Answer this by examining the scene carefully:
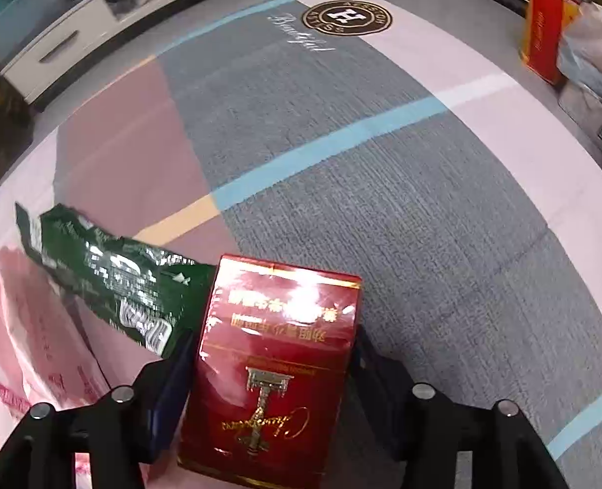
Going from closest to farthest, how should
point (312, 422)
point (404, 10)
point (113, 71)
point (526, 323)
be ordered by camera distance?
1. point (312, 422)
2. point (526, 323)
3. point (404, 10)
4. point (113, 71)

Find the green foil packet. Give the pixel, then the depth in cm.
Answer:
(110,276), 12.3 cm

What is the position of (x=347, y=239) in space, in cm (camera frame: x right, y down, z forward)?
(2.2, -0.3, 14.5)

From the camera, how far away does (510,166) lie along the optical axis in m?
0.149

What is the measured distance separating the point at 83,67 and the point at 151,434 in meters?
1.719

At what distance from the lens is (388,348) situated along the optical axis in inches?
4.86

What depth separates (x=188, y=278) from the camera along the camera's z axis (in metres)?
0.130

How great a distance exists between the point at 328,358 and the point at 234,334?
0.113 ft

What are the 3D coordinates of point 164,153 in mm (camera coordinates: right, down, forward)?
(-88, -61, 182)

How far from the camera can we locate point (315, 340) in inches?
4.08

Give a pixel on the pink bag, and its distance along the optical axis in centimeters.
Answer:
[27,344], 8.7 centimeters

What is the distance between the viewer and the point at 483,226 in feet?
0.452

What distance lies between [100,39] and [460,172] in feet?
5.386

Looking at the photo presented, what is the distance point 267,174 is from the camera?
164 millimetres

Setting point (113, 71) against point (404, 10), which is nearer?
point (404, 10)

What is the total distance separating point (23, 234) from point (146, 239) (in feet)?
0.259

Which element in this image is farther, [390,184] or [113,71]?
[113,71]

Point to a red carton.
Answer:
[542, 33]

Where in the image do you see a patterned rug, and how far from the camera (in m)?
[354, 171], 0.158 m

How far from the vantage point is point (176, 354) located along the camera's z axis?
0.300 ft

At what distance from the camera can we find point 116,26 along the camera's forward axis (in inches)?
39.03

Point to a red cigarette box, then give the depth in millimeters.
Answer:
(275,370), 100 millimeters
